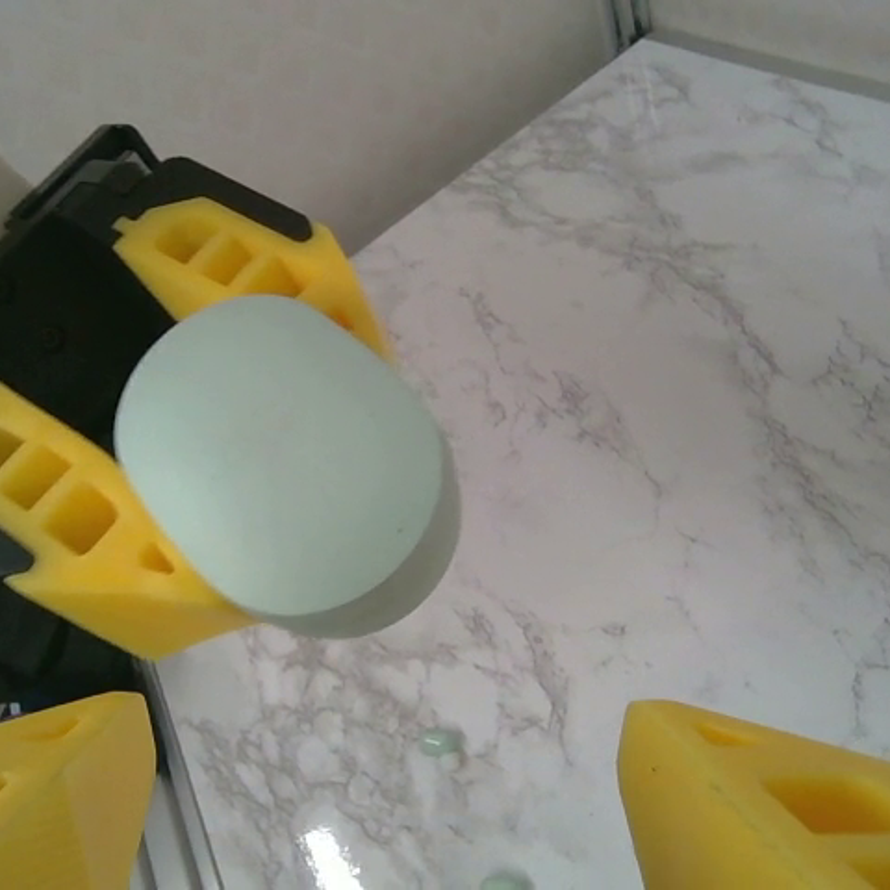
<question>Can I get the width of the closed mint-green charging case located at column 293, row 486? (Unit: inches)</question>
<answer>approx. 1.6 in</answer>
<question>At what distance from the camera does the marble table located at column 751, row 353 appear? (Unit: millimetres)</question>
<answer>approx. 481 mm</answer>
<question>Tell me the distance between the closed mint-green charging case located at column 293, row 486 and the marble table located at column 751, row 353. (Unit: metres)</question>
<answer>approx. 0.466 m</answer>
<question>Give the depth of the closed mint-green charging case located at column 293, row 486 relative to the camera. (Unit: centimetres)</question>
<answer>approx. 9.8 cm</answer>
